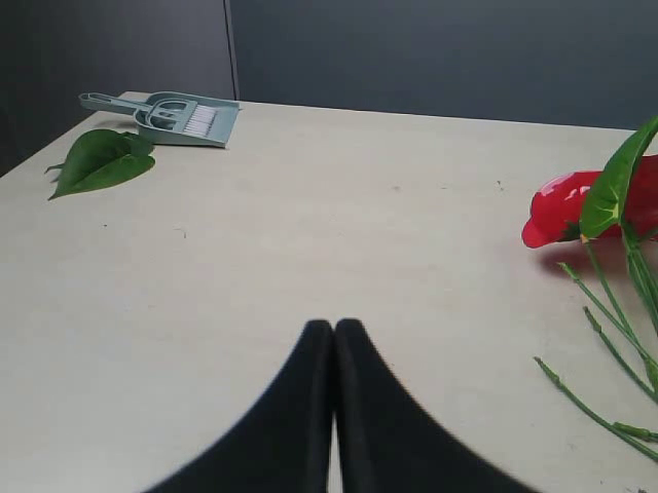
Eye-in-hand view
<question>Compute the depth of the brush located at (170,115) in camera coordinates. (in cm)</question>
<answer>around 60.2 centimeters</answer>
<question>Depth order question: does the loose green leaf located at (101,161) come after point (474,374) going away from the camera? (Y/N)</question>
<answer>Y</answer>
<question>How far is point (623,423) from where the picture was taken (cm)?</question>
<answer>around 29.0 centimeters</answer>
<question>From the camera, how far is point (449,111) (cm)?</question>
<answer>around 89.6 centimeters</answer>
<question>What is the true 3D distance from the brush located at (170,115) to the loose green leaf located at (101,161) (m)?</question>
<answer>around 0.117 meters</answer>
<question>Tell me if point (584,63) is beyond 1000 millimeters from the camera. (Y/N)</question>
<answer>N</answer>
